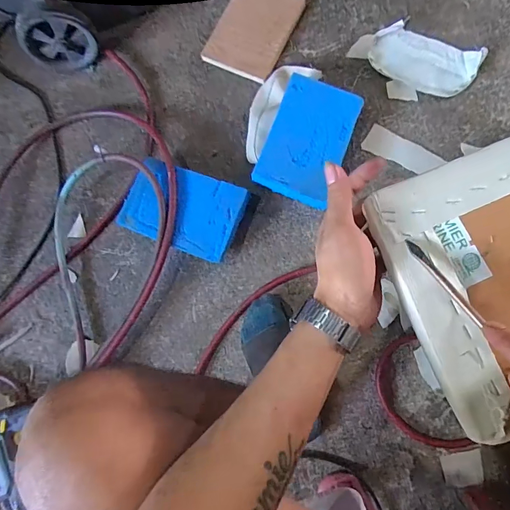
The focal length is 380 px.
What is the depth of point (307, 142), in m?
0.66
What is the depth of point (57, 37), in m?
0.70
